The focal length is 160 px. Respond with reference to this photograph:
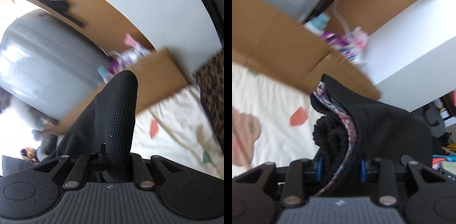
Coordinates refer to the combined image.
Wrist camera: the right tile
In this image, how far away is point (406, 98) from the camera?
0.61m

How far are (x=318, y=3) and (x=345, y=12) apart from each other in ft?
0.76

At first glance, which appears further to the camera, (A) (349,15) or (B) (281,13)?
(A) (349,15)

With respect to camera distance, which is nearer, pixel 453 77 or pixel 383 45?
pixel 453 77

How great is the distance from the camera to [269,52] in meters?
0.48

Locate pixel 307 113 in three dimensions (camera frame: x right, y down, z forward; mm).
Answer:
(-125, 4, 542)

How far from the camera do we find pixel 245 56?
487mm

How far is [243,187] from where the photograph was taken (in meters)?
0.06

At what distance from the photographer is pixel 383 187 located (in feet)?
0.23

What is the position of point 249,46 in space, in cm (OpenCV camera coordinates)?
(-32.3, -22.8, 46.0)

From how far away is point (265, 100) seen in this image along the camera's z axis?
46.7 centimetres

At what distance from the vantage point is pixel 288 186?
0.225 ft

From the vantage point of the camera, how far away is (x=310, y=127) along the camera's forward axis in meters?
0.53

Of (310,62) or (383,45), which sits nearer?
(310,62)

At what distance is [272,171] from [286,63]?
493mm

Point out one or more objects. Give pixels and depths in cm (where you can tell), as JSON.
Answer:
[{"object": "garment", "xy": [376, 126]}, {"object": "cardboard box", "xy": [253, 31], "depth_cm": 42.0}]

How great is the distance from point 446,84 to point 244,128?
2.293 feet

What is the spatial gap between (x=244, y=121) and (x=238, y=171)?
0.14m
